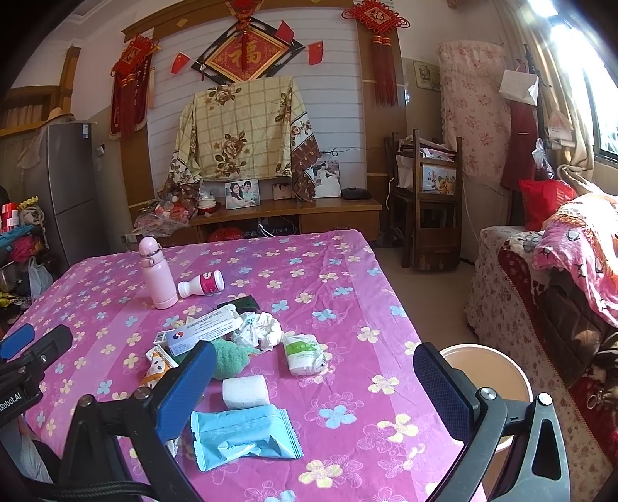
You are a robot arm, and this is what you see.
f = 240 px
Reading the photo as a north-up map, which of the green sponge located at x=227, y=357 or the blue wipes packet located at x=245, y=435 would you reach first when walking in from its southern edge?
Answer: the blue wipes packet
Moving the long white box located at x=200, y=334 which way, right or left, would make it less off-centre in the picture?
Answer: right
